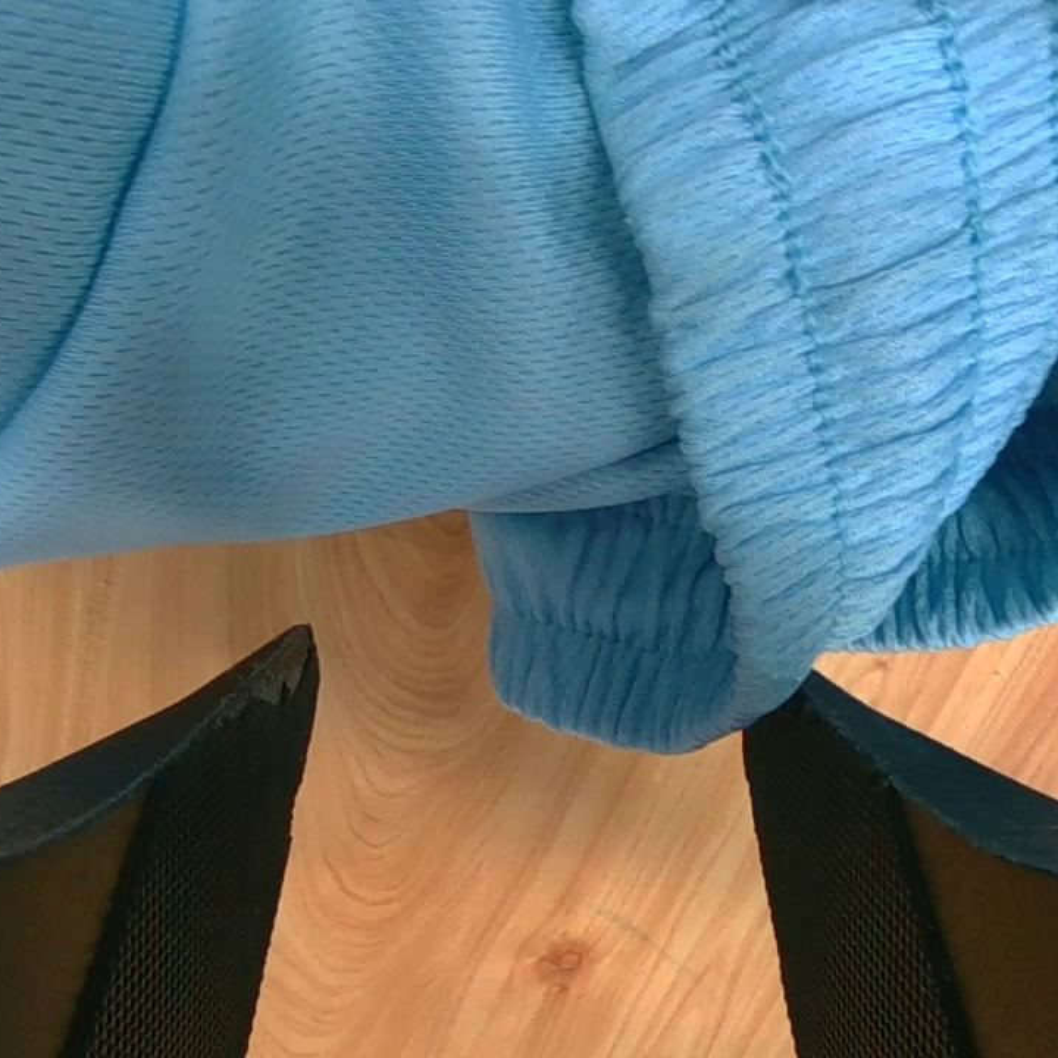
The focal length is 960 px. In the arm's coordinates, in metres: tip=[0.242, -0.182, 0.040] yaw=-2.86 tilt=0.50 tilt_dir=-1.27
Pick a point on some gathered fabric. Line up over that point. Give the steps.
Gathered fabric: at (750, 288)
Going straight down, the gripper lands at: (527, 659)
Error right in the image ≈ 0.022 m
Error up in the image ≈ 0.061 m
Image right, in the arm's axes = (cos(yaw), sin(yaw)) = (cos(-2.86), sin(-2.86)) = (-0.961, -0.278)
Image up, in the arm's axes = (-sin(yaw), cos(yaw)) = (0.278, -0.961)
Move = error right · image right + error up · image up = 0.022 · (-0.961, -0.278) + 0.061 · (0.278, -0.961) = (-0.004, -0.065) m
New position = tip + move = (0.242, -0.182) + (-0.004, -0.065) = (0.238, -0.247) m
Length of the move = √((-0.004)² + (-0.065)²) = 0.065 m
Lined up before moving (within 0.02 m)? 0.065 ≥ 0.02, so no
